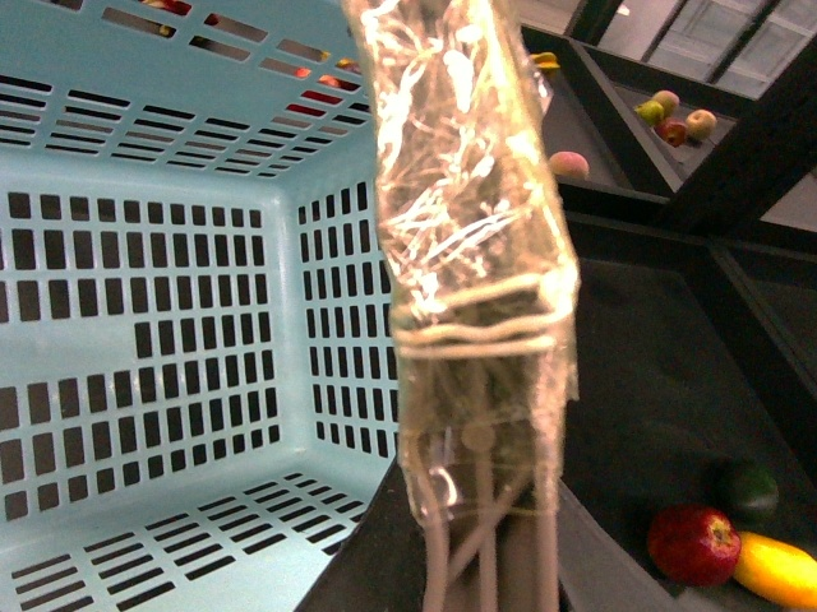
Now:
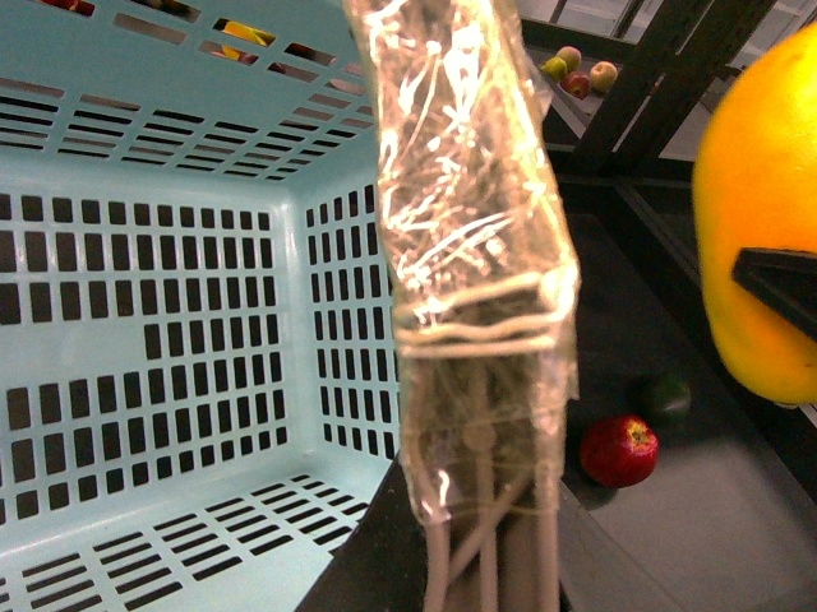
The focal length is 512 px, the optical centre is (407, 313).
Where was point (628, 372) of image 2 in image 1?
[705, 453]
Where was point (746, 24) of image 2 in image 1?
out of view
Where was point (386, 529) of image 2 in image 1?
on the gripper
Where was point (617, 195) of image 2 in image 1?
[708, 256]
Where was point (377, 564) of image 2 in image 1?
on the gripper
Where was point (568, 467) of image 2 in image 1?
[634, 553]
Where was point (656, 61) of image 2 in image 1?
[774, 121]
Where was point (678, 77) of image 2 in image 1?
[796, 138]
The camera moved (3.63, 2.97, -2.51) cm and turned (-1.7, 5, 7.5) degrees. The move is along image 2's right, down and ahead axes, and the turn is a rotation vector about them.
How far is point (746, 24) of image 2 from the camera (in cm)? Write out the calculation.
Match in image 1: out of view, so can't triangulate
Depth ≈ 79.6 cm
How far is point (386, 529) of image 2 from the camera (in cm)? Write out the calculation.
Match in image 1: it moves with the camera, so can't triangulate
Depth ≈ 6.9 cm
